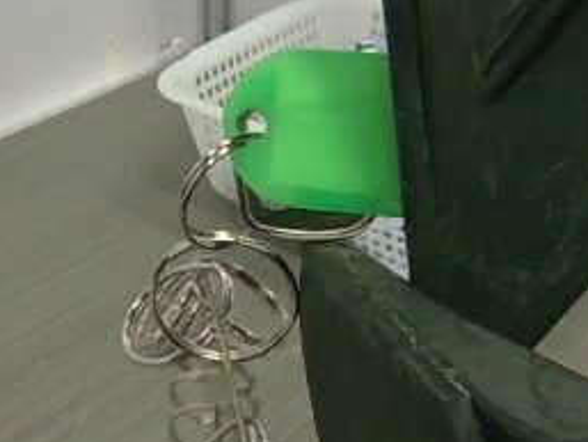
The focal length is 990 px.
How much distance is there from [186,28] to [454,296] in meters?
0.959

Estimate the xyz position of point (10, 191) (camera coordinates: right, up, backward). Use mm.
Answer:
(-238, 24, -805)

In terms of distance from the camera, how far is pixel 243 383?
63.8cm

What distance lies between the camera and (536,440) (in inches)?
2.91

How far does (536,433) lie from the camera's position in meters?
0.076

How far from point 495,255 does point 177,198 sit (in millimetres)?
690

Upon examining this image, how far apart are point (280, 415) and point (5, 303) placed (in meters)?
0.213

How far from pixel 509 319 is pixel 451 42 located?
3.5 centimetres

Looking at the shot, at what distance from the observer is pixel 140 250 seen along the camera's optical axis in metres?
0.747

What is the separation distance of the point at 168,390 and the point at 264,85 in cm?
51.4

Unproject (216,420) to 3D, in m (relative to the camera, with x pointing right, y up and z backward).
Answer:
(-0.049, -0.118, -0.606)

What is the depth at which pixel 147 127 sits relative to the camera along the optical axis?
90.2cm

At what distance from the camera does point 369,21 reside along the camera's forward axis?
35.32 inches

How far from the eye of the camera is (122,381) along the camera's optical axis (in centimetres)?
63.4

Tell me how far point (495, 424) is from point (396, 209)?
0.189 ft

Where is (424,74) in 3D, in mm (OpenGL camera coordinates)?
(16, 18, -126)

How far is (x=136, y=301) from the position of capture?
27.39 inches

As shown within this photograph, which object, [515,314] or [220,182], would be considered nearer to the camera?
[515,314]

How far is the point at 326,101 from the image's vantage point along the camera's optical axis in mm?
135
